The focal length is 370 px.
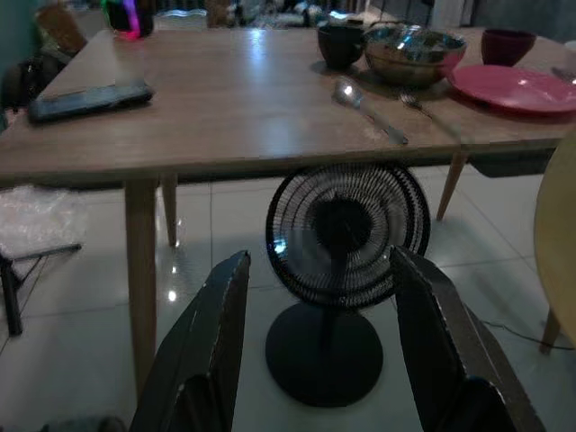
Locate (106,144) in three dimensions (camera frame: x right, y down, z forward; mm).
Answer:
(-204, -79, 402)

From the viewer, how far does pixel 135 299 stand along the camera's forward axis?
56.2cm

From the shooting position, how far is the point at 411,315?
0.283 feet

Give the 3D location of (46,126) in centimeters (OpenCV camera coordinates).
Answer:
(-28.8, -10.5, 42.8)

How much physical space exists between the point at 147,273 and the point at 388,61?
481mm

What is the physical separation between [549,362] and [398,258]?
1.107 meters

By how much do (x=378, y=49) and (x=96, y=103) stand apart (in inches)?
15.99

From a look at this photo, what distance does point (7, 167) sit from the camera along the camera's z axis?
35.4 centimetres

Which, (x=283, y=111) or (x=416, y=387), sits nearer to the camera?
(x=416, y=387)

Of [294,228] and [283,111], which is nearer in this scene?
[283,111]

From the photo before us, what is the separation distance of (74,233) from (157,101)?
1003 mm

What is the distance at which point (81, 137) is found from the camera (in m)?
0.411

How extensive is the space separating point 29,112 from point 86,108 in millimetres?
61

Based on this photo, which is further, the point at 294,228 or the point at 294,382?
the point at 294,382

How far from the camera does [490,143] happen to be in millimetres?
439

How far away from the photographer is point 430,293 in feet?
0.271

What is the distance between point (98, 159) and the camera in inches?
14.78

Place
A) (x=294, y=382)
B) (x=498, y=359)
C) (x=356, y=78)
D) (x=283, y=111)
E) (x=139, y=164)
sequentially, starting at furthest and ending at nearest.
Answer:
(x=294, y=382) > (x=356, y=78) > (x=283, y=111) > (x=139, y=164) > (x=498, y=359)

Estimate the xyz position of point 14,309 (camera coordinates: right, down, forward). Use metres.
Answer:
(-0.762, 0.251, 1.007)

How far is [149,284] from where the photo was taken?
56.4 cm

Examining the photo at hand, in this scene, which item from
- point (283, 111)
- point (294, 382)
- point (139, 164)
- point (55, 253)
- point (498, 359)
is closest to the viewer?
point (498, 359)

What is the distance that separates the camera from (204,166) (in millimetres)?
380

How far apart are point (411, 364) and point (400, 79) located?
553mm
